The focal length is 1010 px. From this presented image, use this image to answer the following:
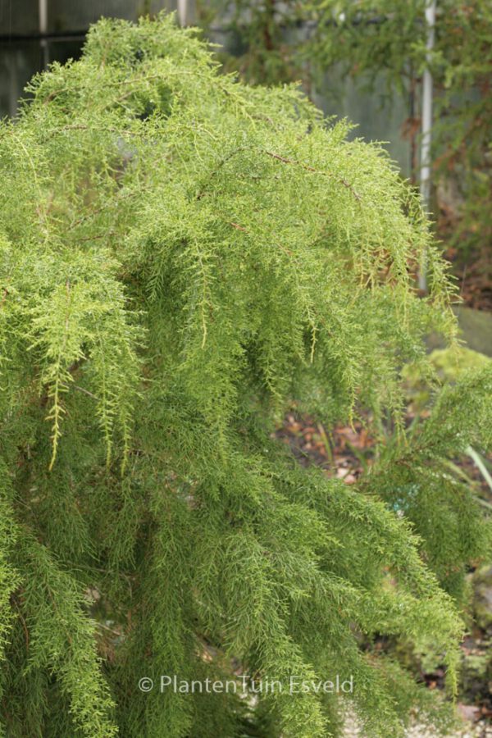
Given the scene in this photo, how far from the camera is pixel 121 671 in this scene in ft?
5.15

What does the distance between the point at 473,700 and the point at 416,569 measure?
1.34 metres

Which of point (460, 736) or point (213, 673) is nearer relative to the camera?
point (213, 673)

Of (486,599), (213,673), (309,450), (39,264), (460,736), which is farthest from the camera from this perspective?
(309,450)

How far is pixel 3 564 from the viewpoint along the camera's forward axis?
4.09ft

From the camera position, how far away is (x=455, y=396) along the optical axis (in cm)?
175

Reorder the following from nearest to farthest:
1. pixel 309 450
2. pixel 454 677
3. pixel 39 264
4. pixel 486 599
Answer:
pixel 39 264 < pixel 454 677 < pixel 486 599 < pixel 309 450

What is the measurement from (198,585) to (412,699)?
62 cm

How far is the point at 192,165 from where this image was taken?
1.36 meters

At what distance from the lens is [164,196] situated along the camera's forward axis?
1340 millimetres

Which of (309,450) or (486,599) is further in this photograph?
(309,450)

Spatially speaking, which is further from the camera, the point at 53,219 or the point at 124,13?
the point at 124,13

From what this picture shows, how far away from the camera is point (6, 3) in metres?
3.42

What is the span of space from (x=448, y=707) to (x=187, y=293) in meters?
1.08

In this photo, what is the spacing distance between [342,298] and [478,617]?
162 centimetres

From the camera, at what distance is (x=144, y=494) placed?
1572 mm

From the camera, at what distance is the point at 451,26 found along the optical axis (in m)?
4.67

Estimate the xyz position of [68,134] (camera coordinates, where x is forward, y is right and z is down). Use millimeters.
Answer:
(1448, -255, -337)

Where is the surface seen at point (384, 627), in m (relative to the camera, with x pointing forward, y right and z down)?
(1.57, 0.22, 0.40)

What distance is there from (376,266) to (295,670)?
0.56 m

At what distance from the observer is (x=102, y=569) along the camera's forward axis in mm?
1575

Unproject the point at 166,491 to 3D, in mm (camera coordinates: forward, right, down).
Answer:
(1521, -121, 185)

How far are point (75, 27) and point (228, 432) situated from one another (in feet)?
8.15
